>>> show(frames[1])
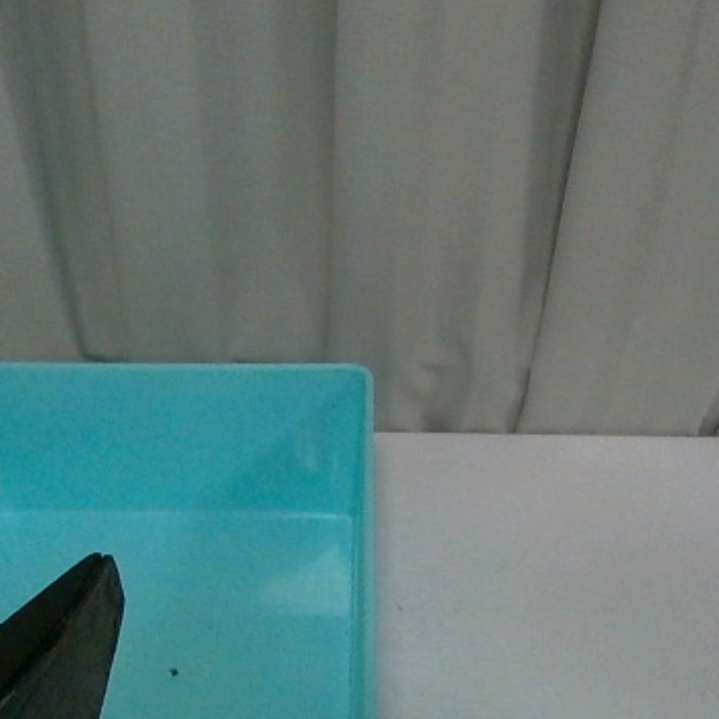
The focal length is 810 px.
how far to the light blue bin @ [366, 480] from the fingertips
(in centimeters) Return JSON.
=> {"result_cm": 28.0}
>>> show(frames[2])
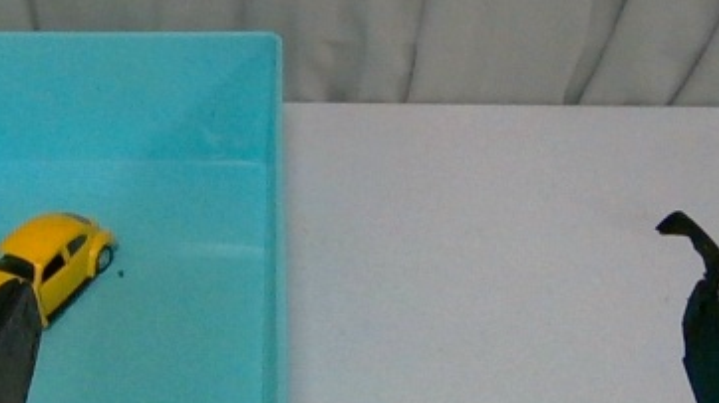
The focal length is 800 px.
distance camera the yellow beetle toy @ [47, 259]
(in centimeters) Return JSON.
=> {"result_cm": 41.3}
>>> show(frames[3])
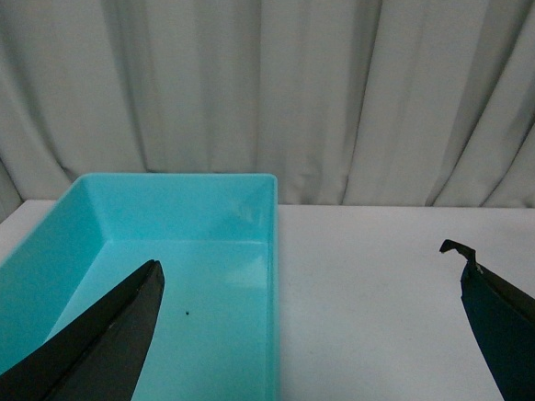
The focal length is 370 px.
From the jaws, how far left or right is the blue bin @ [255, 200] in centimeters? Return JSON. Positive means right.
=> {"right_cm": -2.9}
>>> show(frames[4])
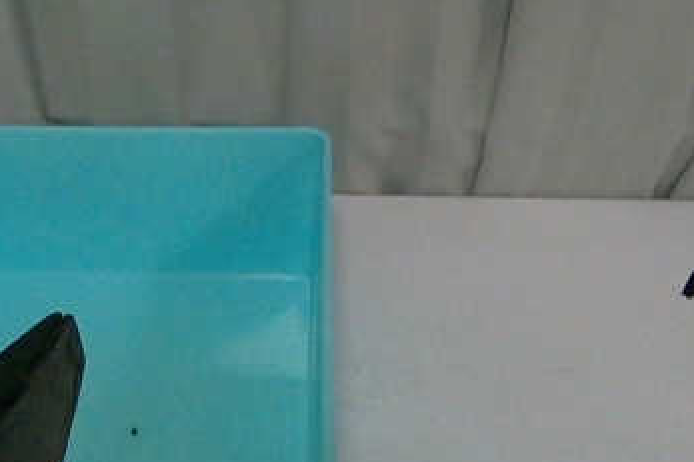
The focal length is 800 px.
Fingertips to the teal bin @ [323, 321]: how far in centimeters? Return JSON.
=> {"result_cm": 24.3}
